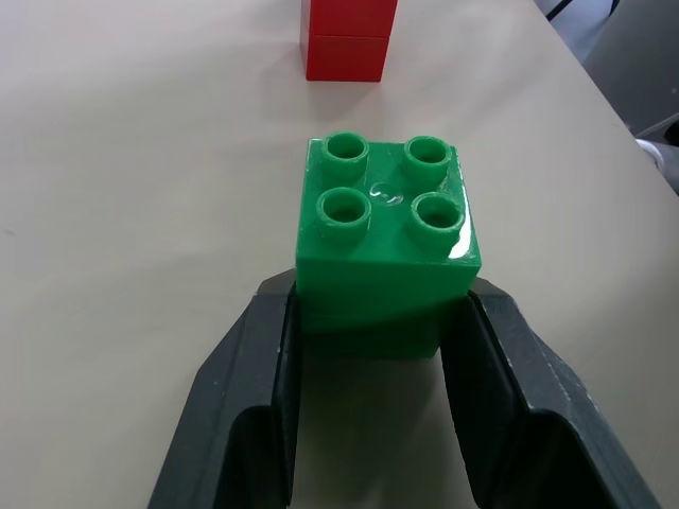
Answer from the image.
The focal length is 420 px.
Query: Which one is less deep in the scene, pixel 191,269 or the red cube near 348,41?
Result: pixel 191,269
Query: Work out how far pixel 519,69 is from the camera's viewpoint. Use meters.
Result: 0.181 m
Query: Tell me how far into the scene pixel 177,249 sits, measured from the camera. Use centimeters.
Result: 11.0 cm
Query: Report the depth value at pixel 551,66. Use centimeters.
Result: 18.5 cm
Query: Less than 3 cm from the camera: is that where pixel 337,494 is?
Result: no
